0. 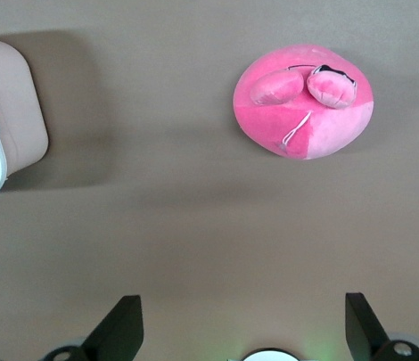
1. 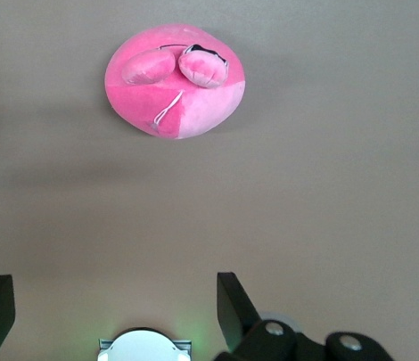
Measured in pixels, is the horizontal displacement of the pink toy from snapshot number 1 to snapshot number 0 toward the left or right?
right
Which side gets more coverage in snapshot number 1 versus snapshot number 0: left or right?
right
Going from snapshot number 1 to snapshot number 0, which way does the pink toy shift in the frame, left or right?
right
